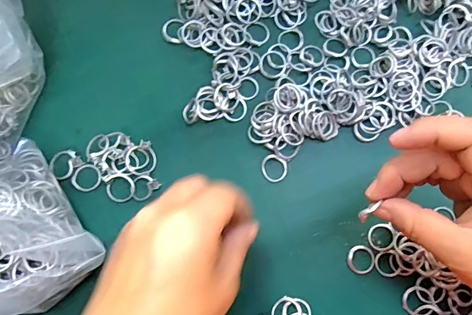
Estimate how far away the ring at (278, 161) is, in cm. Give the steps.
Endpoints: (274, 154), (274, 183)
True size ≈ 2.3 cm
Apparent size = 183 - 154 = 29 px
Focal length ≈ 400 px
Distance = focal length * true size / apparent size = 400 * 2.3 / 29 = 31.7 cm
